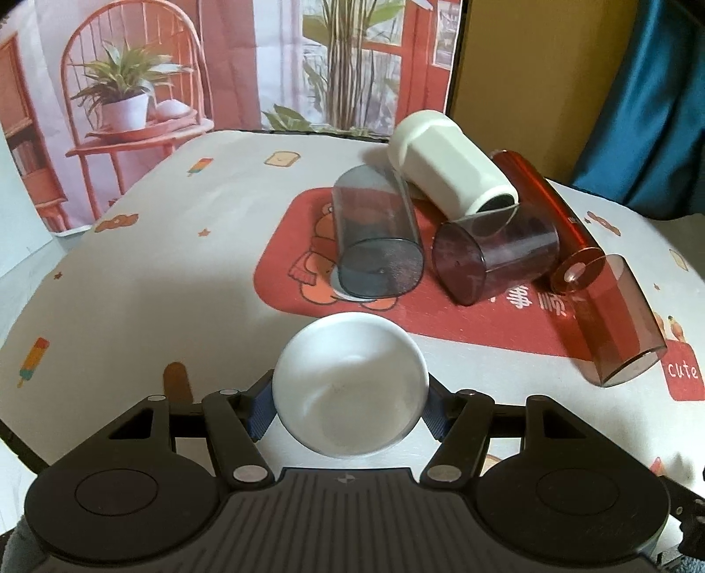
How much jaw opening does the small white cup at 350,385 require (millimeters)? 62 mm
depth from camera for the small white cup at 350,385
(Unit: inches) 5.3 in
